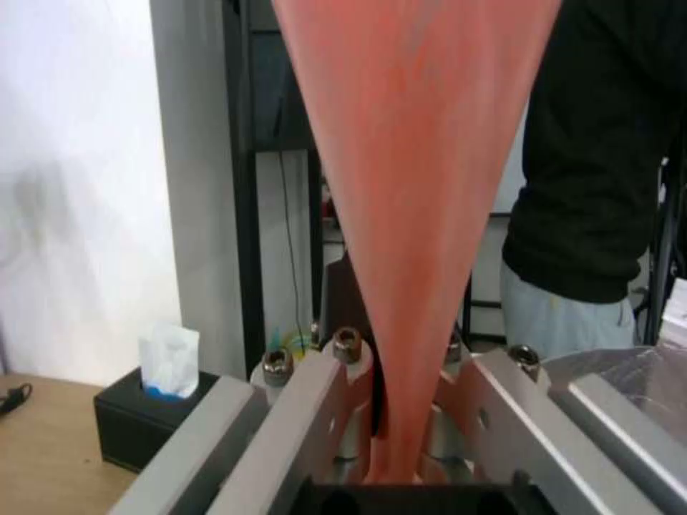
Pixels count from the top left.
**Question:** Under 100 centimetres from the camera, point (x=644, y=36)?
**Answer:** Yes.

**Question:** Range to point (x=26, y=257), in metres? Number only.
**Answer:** 0.803

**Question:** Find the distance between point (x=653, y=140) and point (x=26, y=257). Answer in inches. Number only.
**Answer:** 55.8

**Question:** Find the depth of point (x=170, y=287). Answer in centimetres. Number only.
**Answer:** 71.7

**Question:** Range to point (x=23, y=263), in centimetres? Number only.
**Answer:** 80.8

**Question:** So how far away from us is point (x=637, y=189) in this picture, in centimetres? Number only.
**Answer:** 78.5

